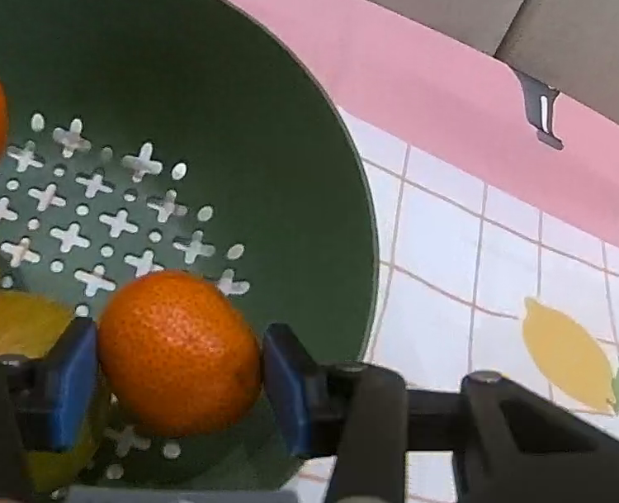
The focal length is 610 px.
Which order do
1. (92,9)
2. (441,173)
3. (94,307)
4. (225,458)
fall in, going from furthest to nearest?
(441,173) > (94,307) > (92,9) > (225,458)

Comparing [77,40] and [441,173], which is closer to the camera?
[77,40]

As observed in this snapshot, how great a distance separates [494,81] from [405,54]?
60 millimetres

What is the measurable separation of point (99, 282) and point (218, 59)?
9.5 centimetres

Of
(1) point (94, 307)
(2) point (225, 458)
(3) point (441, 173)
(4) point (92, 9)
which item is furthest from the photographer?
(3) point (441, 173)

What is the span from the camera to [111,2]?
19.9 cm

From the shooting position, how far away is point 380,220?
0.284 meters

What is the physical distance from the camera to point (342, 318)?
0.579ft

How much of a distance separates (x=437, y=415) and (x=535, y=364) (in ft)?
0.635

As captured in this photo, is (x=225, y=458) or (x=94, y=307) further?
(x=94, y=307)

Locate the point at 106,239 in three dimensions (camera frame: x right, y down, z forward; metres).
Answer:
(-0.079, -0.004, 0.235)

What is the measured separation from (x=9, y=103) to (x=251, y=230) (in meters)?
0.110

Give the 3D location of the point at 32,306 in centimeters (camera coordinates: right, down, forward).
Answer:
(-7.9, 1.7, 16.6)

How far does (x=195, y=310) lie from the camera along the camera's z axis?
0.453 feet

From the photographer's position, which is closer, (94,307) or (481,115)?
(94,307)

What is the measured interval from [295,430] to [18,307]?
101 mm

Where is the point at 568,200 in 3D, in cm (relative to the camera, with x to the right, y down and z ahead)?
(14.9, -2.5, 33.1)

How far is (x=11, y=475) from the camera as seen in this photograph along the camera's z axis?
6.3 cm

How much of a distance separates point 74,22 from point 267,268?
115 millimetres

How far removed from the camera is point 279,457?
14.0 cm

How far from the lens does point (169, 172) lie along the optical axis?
0.248 meters

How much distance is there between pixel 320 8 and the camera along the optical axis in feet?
1.121

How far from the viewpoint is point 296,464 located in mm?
133
